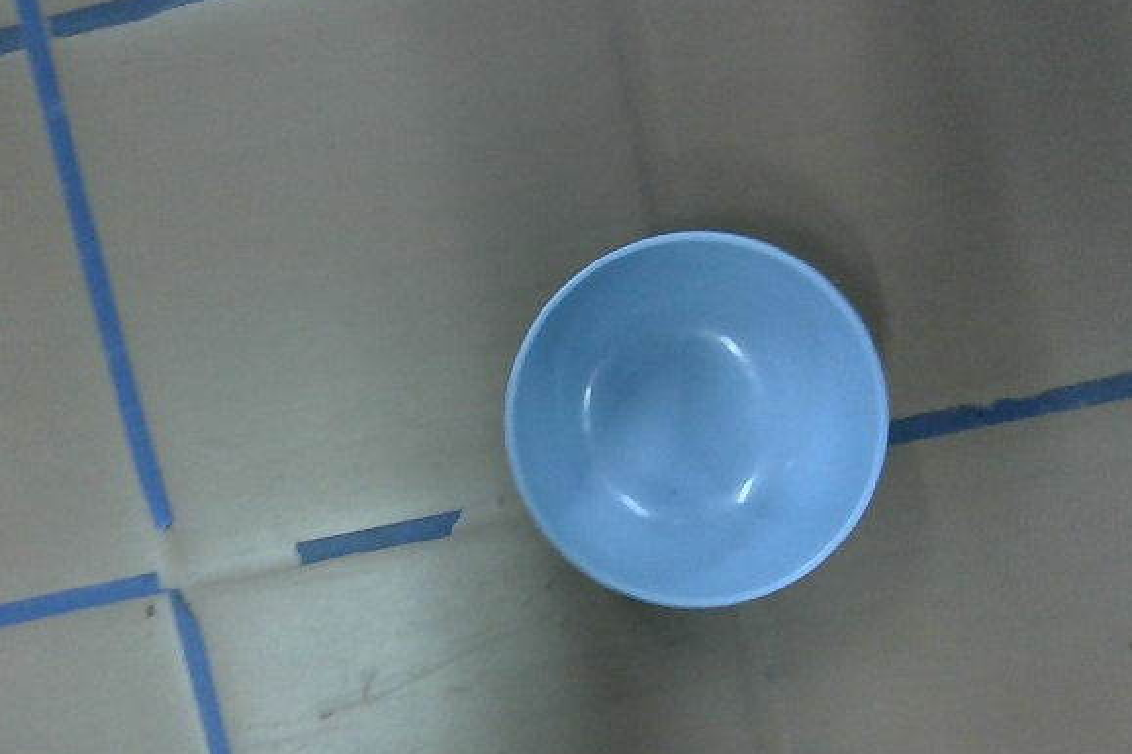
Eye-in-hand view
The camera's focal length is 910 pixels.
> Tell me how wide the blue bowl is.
14.4 centimetres
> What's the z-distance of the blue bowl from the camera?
39.0 centimetres
